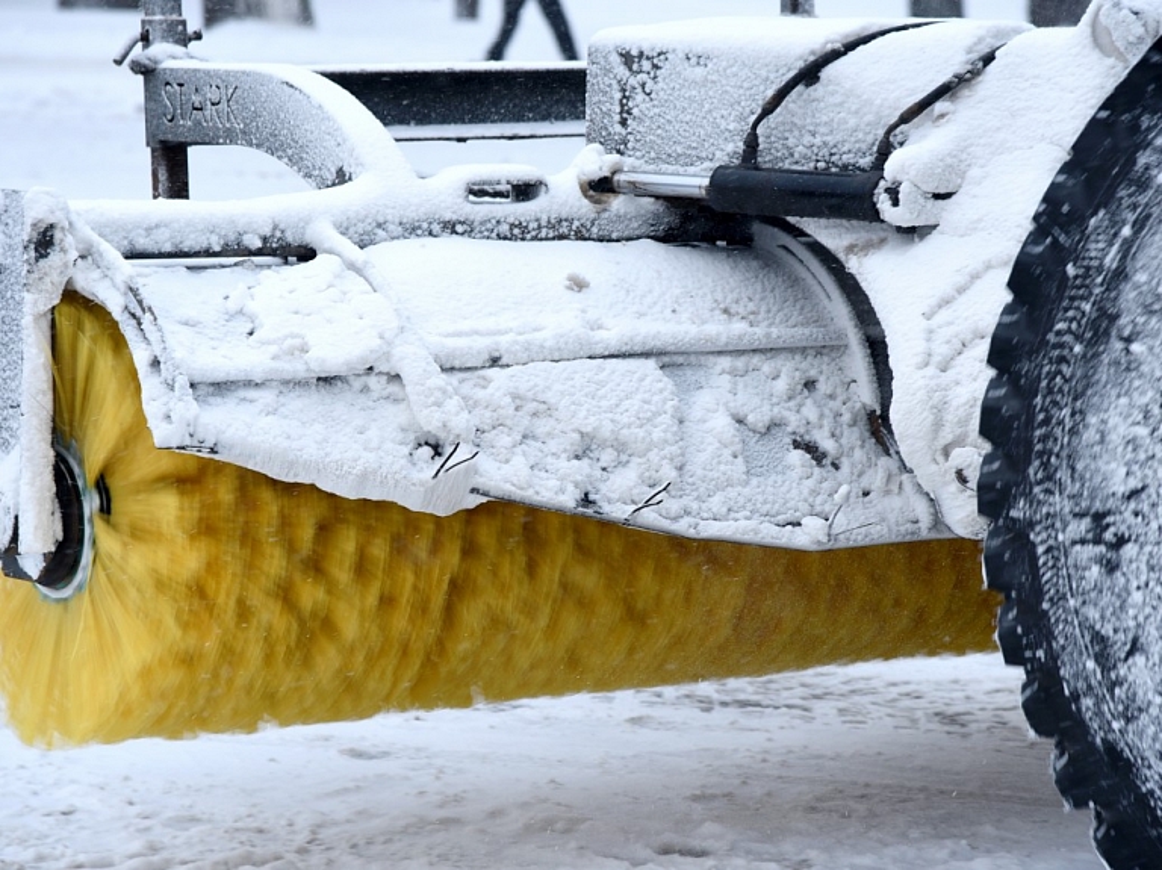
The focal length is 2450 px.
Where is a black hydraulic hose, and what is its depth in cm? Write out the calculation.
Pixel: (810, 79)
Edge pixels: (739, 161), (934, 21)
Size in pixels = sqrt((934 - 739)**2 + (161 - 21)**2) = 240 px
Real size ~ 36.0 cm
Depth = focal length * real size / size in pixels = 2450 * 36.0 / 240 = 367.5 cm
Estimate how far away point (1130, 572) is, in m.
3.171
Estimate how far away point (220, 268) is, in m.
3.576
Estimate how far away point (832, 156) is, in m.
3.654
